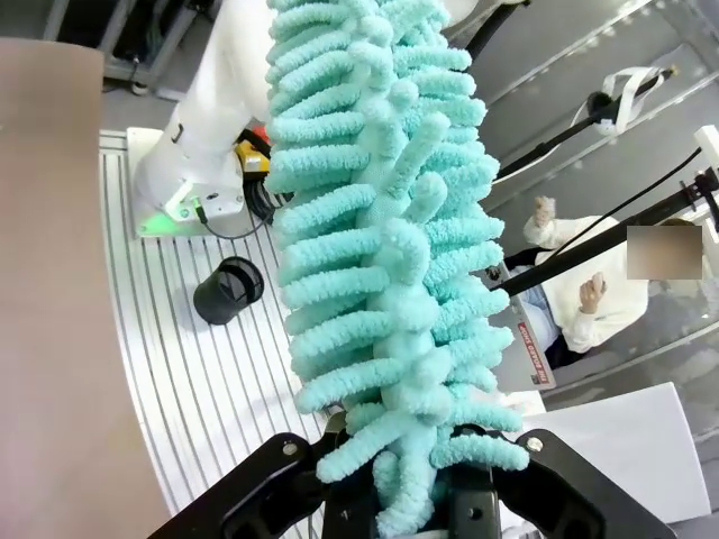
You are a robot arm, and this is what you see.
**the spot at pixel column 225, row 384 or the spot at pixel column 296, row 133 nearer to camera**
the spot at pixel column 296, row 133

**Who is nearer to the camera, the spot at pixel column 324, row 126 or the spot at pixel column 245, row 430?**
the spot at pixel column 324, row 126

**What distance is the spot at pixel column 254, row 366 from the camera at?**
~54.6 cm

